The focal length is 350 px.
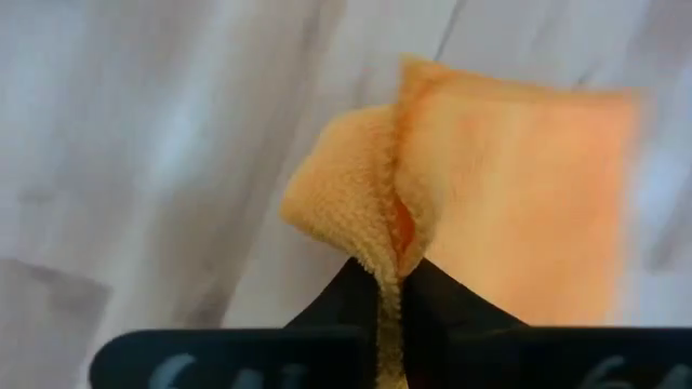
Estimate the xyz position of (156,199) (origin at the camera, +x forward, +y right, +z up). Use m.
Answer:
(0.132, -0.073, -0.001)

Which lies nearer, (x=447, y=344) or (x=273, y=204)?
(x=447, y=344)

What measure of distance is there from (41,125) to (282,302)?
4.27 inches

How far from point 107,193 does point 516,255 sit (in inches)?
6.85

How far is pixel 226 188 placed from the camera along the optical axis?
13.7 cm

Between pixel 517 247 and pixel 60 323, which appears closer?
pixel 60 323

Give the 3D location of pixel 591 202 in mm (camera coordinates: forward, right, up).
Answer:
(171, 120, -2)

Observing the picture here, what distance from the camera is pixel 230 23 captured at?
130mm

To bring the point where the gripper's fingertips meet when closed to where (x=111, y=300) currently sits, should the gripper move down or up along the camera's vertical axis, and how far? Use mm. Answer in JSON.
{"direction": "down", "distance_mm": 20}

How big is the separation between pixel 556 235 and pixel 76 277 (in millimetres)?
206

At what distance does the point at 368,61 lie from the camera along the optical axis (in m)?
0.142

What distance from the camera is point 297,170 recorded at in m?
0.140

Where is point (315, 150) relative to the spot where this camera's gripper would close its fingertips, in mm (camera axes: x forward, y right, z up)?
(25, -23, 37)

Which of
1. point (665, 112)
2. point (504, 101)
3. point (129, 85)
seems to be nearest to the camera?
point (129, 85)

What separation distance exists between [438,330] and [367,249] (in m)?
0.032

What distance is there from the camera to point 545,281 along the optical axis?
0.558 ft

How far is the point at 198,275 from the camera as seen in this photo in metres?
0.139

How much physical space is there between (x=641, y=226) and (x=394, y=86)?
15.4 centimetres

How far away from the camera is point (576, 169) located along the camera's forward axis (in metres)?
0.166

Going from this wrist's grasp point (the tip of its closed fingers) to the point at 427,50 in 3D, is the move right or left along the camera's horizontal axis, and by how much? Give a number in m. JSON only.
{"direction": "right", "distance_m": 0.023}

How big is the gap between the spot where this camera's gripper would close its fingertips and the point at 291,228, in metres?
0.049

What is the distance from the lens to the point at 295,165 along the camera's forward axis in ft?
0.464

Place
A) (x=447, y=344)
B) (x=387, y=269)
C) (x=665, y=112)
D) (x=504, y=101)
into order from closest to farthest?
(x=447, y=344) → (x=387, y=269) → (x=504, y=101) → (x=665, y=112)

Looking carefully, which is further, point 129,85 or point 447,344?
point 129,85

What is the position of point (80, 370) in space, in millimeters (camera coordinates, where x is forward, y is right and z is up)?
(133, -104, -66)

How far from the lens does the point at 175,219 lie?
5.28 inches

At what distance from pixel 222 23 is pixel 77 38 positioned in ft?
0.160
